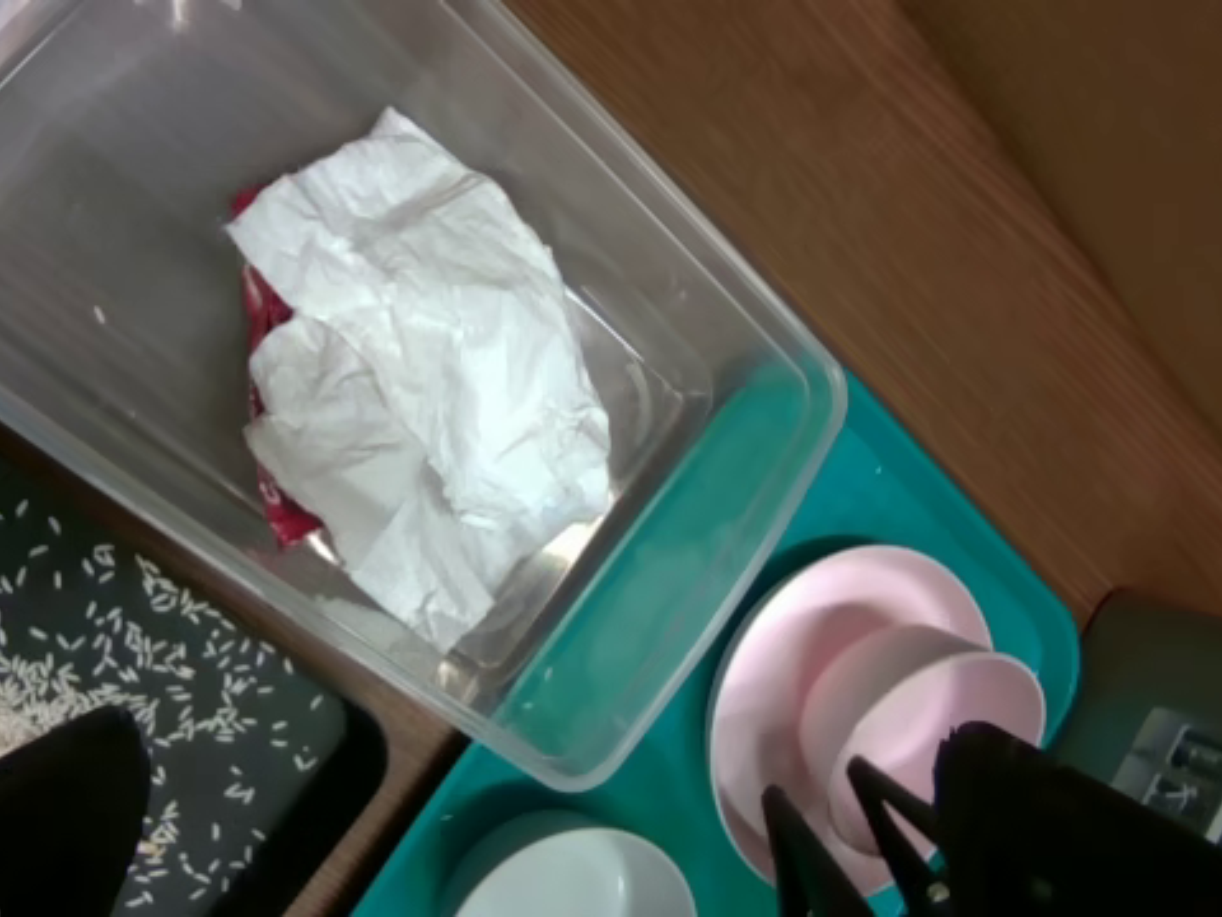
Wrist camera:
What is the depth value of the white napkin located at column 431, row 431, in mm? That's 306 millimetres.
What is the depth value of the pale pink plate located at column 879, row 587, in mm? That's 439 millimetres.
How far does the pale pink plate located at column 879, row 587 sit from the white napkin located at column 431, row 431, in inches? Roughly 10.6 inches in a straight line.
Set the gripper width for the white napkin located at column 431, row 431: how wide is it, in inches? 6.9 inches or so.
